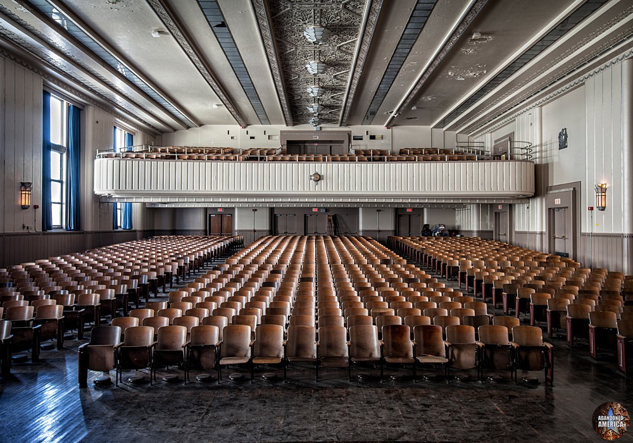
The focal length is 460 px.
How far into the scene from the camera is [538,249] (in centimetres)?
1705

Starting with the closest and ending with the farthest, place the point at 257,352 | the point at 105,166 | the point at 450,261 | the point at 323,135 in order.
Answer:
1. the point at 257,352
2. the point at 450,261
3. the point at 105,166
4. the point at 323,135

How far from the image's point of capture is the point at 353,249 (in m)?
15.4

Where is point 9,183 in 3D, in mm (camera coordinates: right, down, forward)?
(-9094, -1133, 13656)

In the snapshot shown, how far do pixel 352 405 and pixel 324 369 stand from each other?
129cm

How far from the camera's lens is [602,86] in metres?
12.9

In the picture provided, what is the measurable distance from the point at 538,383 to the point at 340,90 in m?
15.2

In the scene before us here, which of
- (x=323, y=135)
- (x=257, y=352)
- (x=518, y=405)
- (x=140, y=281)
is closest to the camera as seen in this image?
(x=518, y=405)

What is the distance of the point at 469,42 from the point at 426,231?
12.7 m

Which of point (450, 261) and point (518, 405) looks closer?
point (518, 405)

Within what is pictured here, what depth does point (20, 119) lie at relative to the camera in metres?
14.1

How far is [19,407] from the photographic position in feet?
15.5

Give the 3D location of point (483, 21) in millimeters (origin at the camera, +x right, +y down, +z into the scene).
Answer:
(4272, -5115, 11820)

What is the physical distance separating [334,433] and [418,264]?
43.3 ft

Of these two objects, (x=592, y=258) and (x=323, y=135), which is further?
(x=323, y=135)

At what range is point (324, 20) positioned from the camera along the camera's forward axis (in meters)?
12.2

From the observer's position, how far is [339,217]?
25.6 m

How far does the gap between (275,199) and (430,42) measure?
914 centimetres

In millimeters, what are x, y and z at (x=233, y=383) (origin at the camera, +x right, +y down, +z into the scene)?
(-993, 1929, 5504)

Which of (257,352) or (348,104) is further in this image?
(348,104)

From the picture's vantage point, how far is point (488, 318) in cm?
645

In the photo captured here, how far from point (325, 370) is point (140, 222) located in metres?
19.4

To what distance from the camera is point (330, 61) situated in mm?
15414
